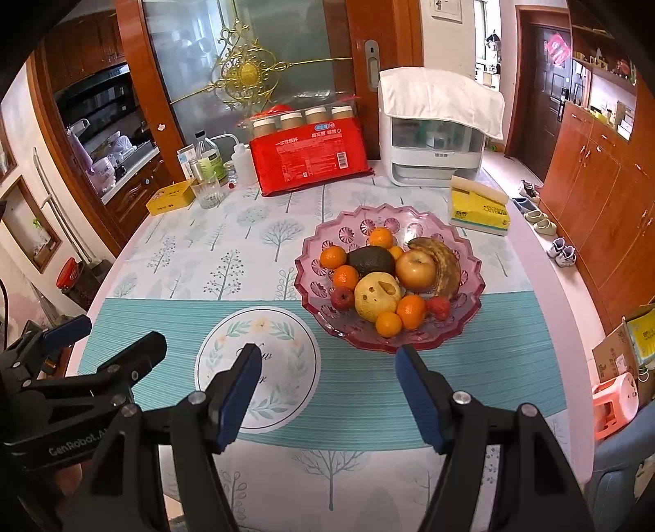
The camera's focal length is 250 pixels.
Pushing the yellow pear @ (377, 297) to the yellow tin @ (170, 199) moves it, in depth from the camera, farther
Since the browned banana @ (444, 262) won't move, the yellow tin @ (170, 199) must go to the right in the image to meet it.
The yellow tin @ (170, 199) lies, in relation to the white appliance @ (434, 156), on the left side of it in the image.
Carrying the yellow pear @ (377, 297) to the yellow tissue pack @ (479, 211) means a horizontal move to the right in the frame.
Pushing the yellow tin @ (170, 199) to the apple @ (416, 270) moves it, in depth from the camera, closer
In this picture, the yellow tin @ (170, 199) is positioned, with respect to the avocado @ (371, 260), to the left.
As the camera sees it, getting the avocado @ (371, 260) to the apple @ (416, 270) takes a move of 0.063m to the right, 0.016m down and 0.026m back.
